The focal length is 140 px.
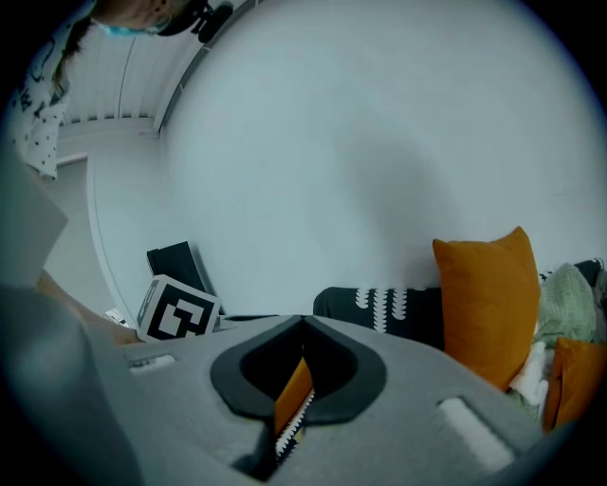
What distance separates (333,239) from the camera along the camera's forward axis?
52.0 cm

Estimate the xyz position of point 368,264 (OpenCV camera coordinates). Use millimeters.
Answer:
(222, 67, 478)

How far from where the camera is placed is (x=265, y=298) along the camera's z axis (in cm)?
84.7

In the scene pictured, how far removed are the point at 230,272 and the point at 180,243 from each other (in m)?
0.62

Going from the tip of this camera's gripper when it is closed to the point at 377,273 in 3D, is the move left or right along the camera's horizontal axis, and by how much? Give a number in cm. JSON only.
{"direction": "right", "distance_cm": 26.2}

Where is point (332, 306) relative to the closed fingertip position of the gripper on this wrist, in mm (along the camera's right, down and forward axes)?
(112, 181, 417)

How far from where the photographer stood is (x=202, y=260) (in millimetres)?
1223

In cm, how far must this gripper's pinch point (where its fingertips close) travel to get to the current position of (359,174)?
44.9

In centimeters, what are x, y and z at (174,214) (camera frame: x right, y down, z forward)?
(-162.0, -37.7, 141.3)

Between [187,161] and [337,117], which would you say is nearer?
[337,117]

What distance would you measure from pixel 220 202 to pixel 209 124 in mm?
577

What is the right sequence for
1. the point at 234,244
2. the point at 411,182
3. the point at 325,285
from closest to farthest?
the point at 411,182 < the point at 325,285 < the point at 234,244

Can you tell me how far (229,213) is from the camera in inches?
31.29

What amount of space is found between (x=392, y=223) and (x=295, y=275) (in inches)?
18.01

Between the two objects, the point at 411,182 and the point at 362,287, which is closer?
the point at 411,182

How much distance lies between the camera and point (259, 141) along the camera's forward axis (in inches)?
21.83

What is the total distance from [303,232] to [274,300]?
472mm

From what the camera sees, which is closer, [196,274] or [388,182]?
[388,182]

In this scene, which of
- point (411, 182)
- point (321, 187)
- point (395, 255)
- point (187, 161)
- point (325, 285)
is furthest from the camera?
point (187, 161)

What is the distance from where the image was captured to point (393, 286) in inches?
17.71

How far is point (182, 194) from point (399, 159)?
1739 millimetres

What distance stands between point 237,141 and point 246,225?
453 mm

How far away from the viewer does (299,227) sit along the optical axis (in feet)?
1.90

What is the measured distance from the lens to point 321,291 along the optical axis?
59.1 cm

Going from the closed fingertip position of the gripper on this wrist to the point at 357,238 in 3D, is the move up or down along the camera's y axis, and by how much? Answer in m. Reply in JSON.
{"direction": "up", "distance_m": 0.075}

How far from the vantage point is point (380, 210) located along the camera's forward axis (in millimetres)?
413

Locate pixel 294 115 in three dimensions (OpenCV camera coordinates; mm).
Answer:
(-41, -499, 442)
